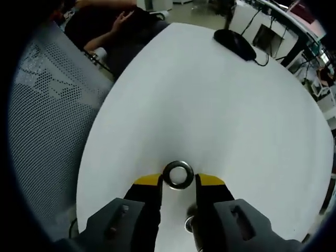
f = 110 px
Input: Depth comparison between the point at x=123, y=167 and the point at x=158, y=40: which is farther? Reply in plain English.
Output: Between the point at x=123, y=167 and the point at x=158, y=40, the greater distance from the camera belongs to the point at x=158, y=40.
Input: depth from camera for the washer seen at x=178, y=175
Reply in plain English.
Output: The picture puts the washer seen at x=178, y=175 at a depth of 125 mm.
Input: please estimate depth for the point at x=223, y=127
Reply in plain English.
Output: In this image, the depth of the point at x=223, y=127 is roughly 139 mm.
Input: The point at x=141, y=68 vs the point at x=104, y=52: is the first one farther from the camera? Return a boolean.
Output: false
Input: Please verify whether the lens is less than 300 mm from the point at x=255, y=72. Return a boolean.
Output: true
Input: I need the actual distance from the point at x=255, y=72 to the washer seen at x=178, y=175, not the on-screen one. Reply in plain English.
Output: The estimated distance from the washer seen at x=178, y=175 to the point at x=255, y=72 is 239 mm.
Input: What's the camera's distance to the point at x=267, y=162? Reply in plain English.
Output: Relative to the camera, the point at x=267, y=162 sits at a depth of 122 mm.
